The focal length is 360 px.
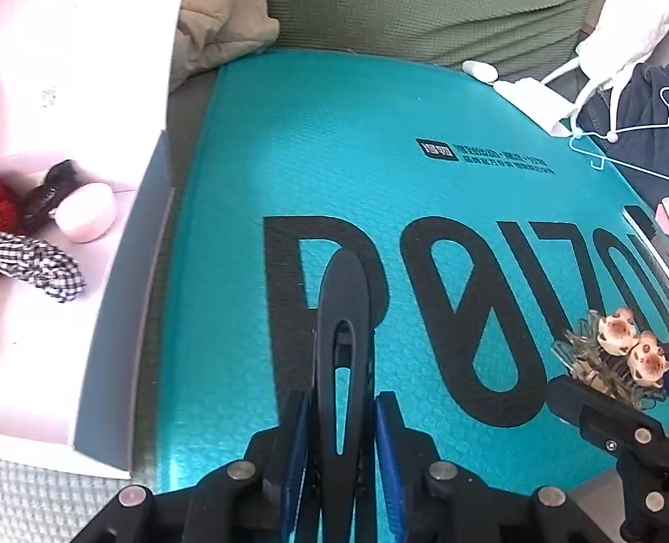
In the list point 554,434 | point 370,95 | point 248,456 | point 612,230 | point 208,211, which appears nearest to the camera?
point 248,456

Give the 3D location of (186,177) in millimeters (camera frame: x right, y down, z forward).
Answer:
(-127, -82, 286)

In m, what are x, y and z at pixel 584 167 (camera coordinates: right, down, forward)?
(0.374, -0.167, 0.437)

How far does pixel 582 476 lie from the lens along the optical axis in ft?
0.540

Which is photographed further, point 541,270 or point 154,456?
point 541,270

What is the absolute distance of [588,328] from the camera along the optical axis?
12.8cm

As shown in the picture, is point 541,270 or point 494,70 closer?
point 541,270

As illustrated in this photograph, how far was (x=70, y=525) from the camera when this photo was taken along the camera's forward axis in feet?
0.391

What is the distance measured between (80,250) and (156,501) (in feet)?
0.756

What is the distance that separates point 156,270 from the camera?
22.3 centimetres

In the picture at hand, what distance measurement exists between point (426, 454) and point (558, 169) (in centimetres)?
46.1

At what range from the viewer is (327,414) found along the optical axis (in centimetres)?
10.8

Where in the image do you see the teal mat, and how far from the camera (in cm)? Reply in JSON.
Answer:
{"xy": [365, 171], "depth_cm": 31.8}

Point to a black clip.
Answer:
[341,395]

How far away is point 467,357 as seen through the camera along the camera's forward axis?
214 mm

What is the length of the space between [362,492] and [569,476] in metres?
0.166

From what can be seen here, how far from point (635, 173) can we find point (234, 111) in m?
0.628

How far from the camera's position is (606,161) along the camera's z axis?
48.2 cm

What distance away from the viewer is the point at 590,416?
4.08 inches
